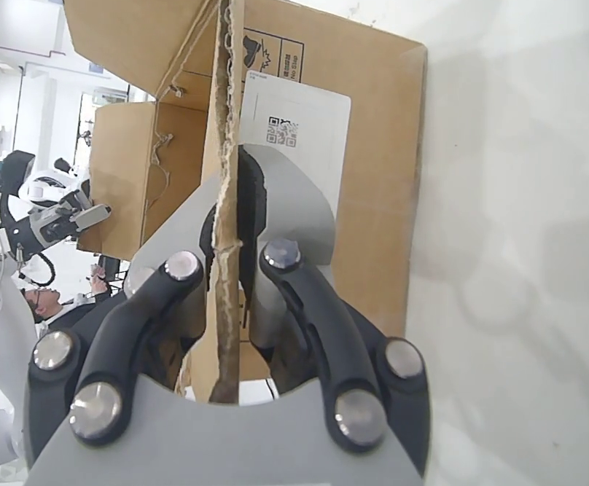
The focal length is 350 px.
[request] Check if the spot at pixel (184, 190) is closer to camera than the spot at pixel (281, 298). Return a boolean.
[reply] False
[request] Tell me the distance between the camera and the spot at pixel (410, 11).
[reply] 25.8 cm
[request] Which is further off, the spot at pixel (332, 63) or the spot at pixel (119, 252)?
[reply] The spot at pixel (119, 252)
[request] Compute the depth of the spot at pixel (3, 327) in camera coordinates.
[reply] 45.0 cm
